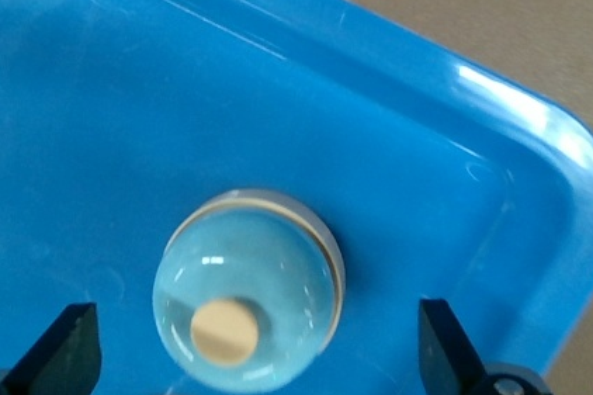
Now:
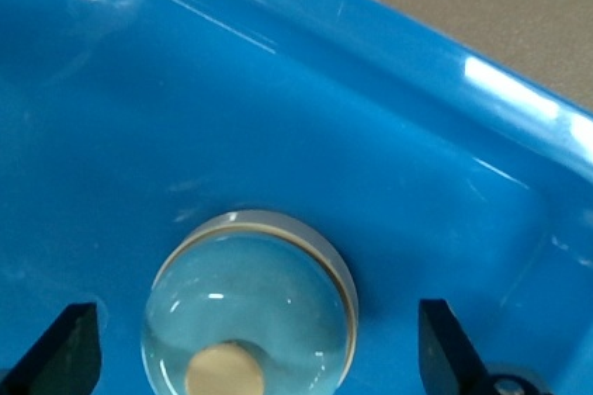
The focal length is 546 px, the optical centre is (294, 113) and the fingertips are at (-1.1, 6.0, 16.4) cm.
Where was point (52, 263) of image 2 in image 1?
[73, 240]
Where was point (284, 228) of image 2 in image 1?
[279, 204]
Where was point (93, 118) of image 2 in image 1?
[106, 111]
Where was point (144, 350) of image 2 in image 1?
[156, 312]
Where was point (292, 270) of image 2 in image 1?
[285, 240]
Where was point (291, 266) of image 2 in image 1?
[284, 236]
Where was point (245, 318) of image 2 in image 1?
[243, 279]
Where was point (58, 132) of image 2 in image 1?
[74, 124]
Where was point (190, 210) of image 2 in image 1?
[195, 189]
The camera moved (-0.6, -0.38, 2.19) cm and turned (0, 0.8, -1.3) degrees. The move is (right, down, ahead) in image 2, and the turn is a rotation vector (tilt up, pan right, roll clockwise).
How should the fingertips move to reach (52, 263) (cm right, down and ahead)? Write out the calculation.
In image 1: (73, 240)
Lens distortion: small
Corrected for the turn = (73, 240) rotated by (0, -0.8, 1.3) degrees = (61, 236)
Disparity in y = 236 - 263 = -27 px
Pixels from centre = 236 - 113 = 123 px
Depth = (focal length * move down - pixels from centre * move ahead) / disparity = (546 * (-0.38) - 123 * 2.19) / (-27) = (-207.48 - 269.37) / (-27) = -476.85 / (-27) = 17.7 cm
Right of the camera = (x - centre x) * depth / focal length = (52 - 294) * 17.7 / 546 = -7.8 cm
Down from the camera = (y - centre y) * depth / focal length = (263 - 113) * 17.7 / 546 = 4.9 cm
Offset = (right, down, depth) - fingertips = (-7.8, 4.9, 17.7) - (-1.1, 6.0, 16.4) = (-6.7, -1.1, 1.3) cm
Would closing now pinch that exact spot? no
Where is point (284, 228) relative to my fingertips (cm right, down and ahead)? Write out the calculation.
In image 1: (279, 204)
Lens distortion: small
Corrected for the turn = (279, 204) rotated by (0, -0.8, 1.3) degrees = (269, 204)
Disparity in y = 204 - 228 = -24 px
Pixels from centre = 204 - 113 = 91 px
Depth = (focal length * move down - pixels from centre * move ahead) / disparity = (546 * (-0.38) - 91 * 2.19) / (-24) = (-207.48 - 199.29) / (-24) = -406.77 / (-24) = 16.9 cm
Right of the camera = (x - centre x) * depth / focal length = (284 - 294) * 16.9 / 546 = -0.3 cm
Down from the camera = (y - centre y) * depth / focal length = (228 - 113) * 16.9 / 546 = 3.6 cm
Offset = (right, down, depth) - fingertips = (-0.3, 3.6, 16.9) - (-1.1, 6.0, 16.4) = (0.8, -2.4, 0.5) cm
Would closing now pinch that exact spot? no
